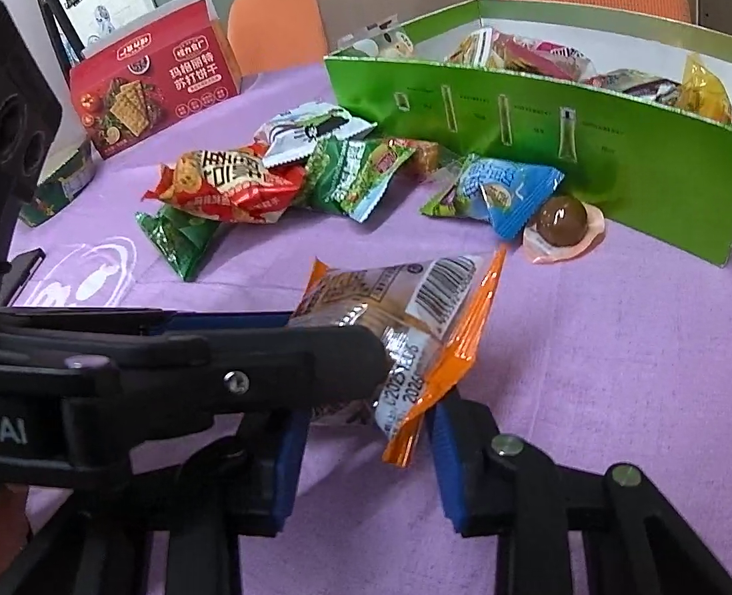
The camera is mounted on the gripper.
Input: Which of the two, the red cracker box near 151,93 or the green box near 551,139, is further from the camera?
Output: I'd go with the red cracker box.
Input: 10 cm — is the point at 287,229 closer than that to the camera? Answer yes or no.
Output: No.
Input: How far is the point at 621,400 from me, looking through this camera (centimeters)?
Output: Estimated at 12.2 cm.
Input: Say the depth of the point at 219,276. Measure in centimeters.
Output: 22.5 cm, roughly.
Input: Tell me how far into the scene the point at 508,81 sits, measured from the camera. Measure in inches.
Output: I'd estimate 6.6 in.
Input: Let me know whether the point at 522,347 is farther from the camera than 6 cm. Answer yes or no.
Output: Yes.
